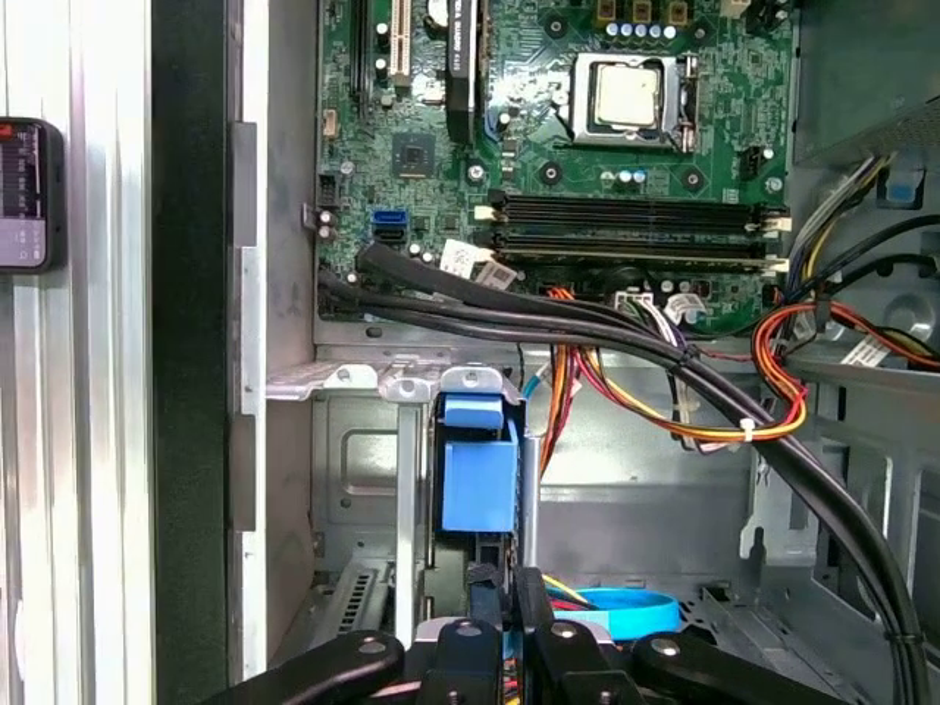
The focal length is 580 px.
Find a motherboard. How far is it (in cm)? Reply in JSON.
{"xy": [589, 147], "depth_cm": 30.1}
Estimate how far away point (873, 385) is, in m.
0.24
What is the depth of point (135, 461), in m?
0.32
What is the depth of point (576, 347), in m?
0.25
